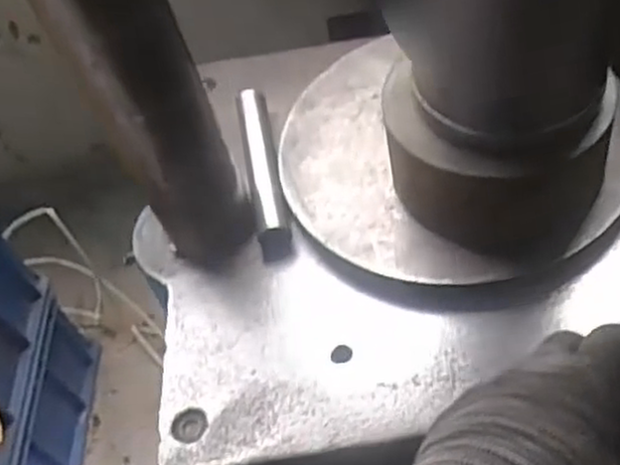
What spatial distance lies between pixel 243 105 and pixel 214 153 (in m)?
0.12

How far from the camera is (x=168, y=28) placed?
42.6cm

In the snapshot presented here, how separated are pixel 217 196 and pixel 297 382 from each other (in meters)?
0.14

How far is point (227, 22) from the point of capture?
1.07 meters

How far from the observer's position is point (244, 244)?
53.3cm

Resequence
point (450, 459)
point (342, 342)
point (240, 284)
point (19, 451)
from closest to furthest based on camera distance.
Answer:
point (450, 459) → point (342, 342) → point (240, 284) → point (19, 451)

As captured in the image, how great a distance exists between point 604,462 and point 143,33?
31.8 cm

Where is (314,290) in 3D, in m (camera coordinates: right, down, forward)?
(0.005, 0.040, 0.505)

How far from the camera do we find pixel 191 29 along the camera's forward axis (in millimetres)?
1067

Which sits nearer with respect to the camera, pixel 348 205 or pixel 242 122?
pixel 348 205

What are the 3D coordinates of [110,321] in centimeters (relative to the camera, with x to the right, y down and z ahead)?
(-27.6, 12.8, 108.3)

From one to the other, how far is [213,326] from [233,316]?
15mm

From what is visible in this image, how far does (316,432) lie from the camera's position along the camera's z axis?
0.43 metres

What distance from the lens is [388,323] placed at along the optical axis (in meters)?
0.47

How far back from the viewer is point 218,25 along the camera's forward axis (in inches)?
42.30

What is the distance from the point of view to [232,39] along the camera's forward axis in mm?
1087

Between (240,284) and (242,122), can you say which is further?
(242,122)

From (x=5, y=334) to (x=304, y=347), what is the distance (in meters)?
0.50

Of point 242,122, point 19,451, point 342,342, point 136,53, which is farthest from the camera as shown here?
point 19,451

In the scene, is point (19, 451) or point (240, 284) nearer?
point (240, 284)

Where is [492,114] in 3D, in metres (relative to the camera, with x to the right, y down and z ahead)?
(0.127, -0.081, 0.498)

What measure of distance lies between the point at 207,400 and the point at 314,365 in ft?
0.23

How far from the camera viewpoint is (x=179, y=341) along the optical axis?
0.50 m
